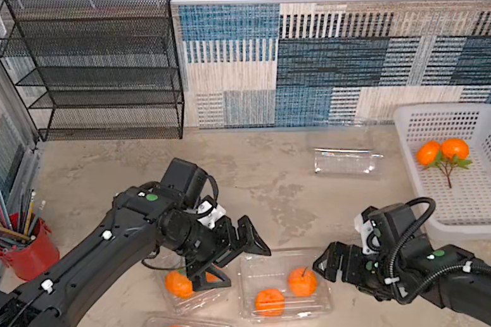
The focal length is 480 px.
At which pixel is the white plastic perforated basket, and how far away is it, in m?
(474, 170), 1.139 m
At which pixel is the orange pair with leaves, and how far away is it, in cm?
(446, 154), 111.8 cm
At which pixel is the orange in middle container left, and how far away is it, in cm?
(270, 302), 89.4 cm
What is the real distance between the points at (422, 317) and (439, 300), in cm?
32.5
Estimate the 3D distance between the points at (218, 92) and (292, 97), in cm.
18.5
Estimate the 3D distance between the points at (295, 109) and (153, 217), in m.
0.717
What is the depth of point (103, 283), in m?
0.534
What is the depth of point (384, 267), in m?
0.750
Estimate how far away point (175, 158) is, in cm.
71.2
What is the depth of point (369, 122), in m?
1.242
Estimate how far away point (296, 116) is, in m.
1.248
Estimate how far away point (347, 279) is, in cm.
78.5
